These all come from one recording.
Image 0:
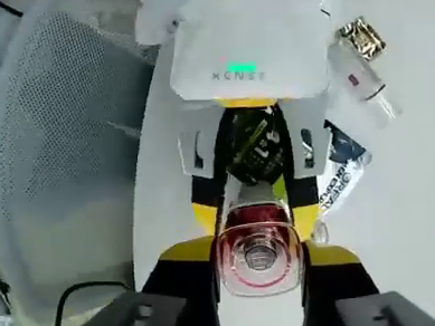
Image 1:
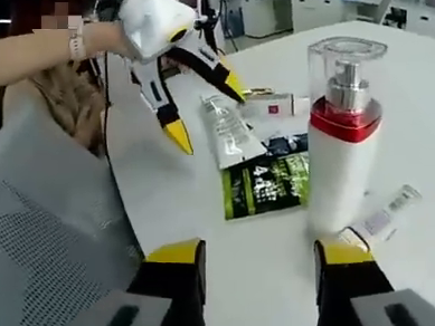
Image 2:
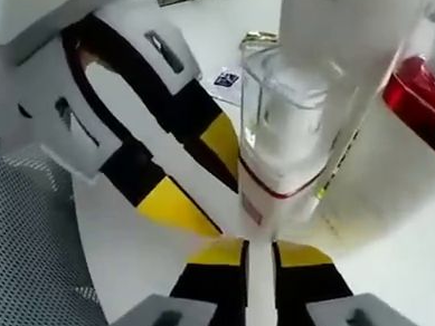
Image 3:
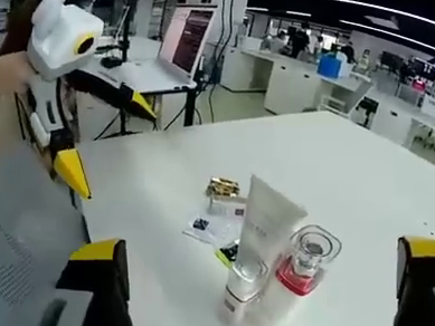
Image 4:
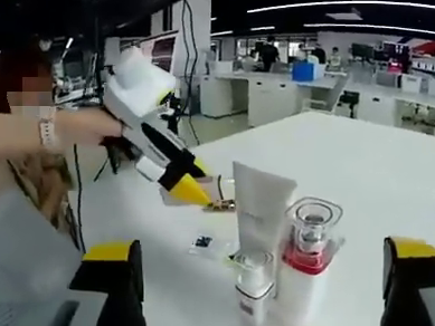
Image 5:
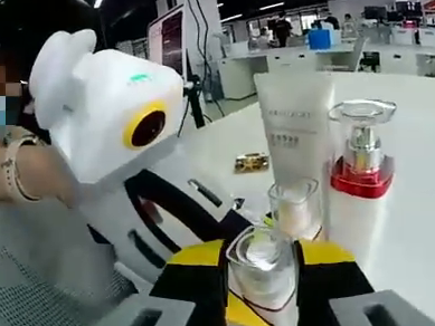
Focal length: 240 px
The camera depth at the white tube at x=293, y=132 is 0.148 meters.
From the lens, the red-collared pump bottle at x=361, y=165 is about 0.116 meters away.
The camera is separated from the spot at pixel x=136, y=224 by 0.126 meters.
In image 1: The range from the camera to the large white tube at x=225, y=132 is 0.319 meters.
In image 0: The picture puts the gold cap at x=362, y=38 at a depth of 0.246 meters.
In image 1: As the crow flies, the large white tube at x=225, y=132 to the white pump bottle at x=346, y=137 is 0.217 meters.
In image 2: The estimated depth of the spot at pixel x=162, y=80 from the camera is 0.104 meters.
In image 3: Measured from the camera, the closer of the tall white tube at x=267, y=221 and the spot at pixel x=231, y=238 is the tall white tube at x=267, y=221.
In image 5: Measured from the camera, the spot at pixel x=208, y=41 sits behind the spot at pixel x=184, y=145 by 3.230 meters.
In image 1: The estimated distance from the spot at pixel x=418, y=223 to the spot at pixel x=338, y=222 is 0.100 meters.
